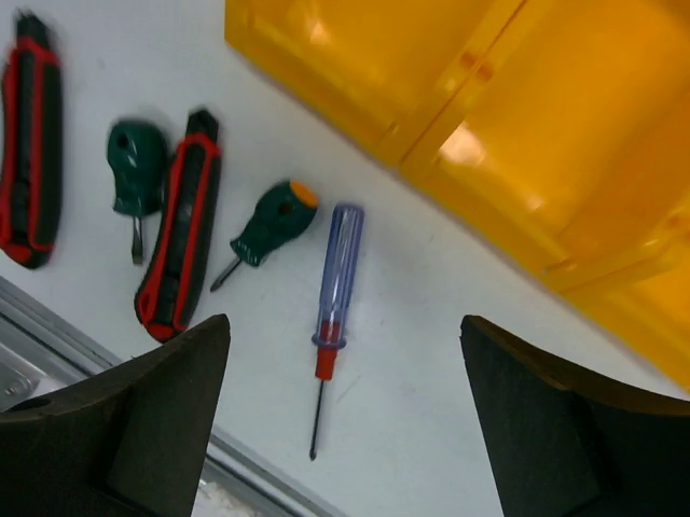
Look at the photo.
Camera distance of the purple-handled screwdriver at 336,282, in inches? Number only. 10.8
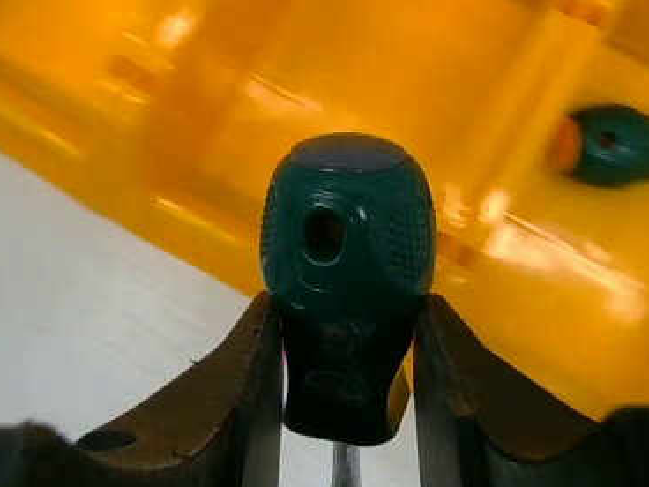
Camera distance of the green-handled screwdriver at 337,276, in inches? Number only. 4.7
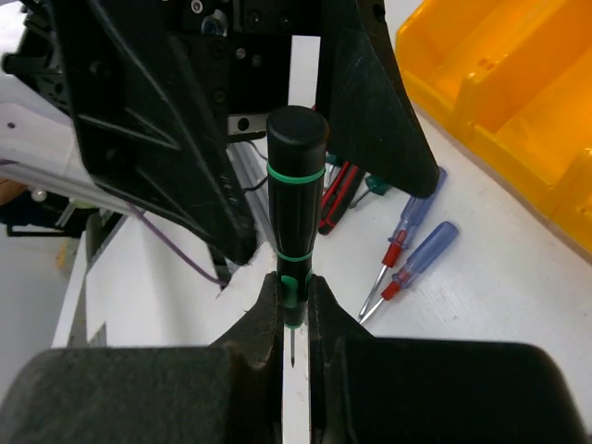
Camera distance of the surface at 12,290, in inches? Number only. 61.8
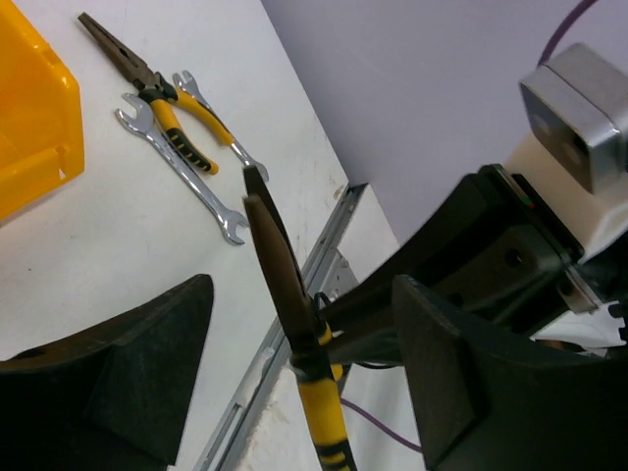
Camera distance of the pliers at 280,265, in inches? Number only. 4.9
